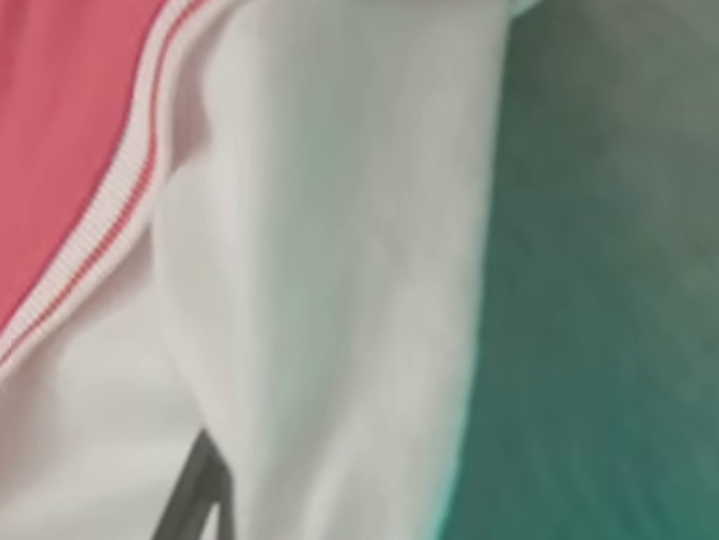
<question>Along the viewing direction, how far away is the surface at <64, 273>?</question>
<answer>147 millimeters.</answer>
<question>Along the viewing direction, how far away is the surface at <613, 471>?</question>
<answer>Looks like 119 millimeters.</answer>
<question>Depth estimate for the surface at <525, 277>, please.</question>
<answer>Somewhere near 131 millimeters.</answer>
<question>How far apart, point to point, are the surface at <64, 273> and the surface at <712, 301>?</question>
<answer>About 96 millimeters.</answer>
<question>Let me check the distance from the surface at <131, 372> to the surface at <613, 471>.</question>
<answer>Around 68 millimeters, point to point.</answer>
